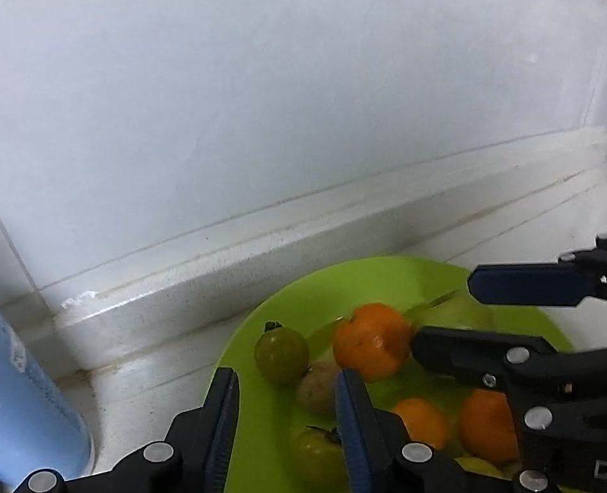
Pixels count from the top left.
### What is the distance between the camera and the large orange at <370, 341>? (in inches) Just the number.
7.3

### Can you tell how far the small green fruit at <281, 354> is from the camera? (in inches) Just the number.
7.4

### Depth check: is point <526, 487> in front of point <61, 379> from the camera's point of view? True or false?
True

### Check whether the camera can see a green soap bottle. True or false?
False

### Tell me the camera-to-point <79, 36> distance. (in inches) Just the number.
5.1

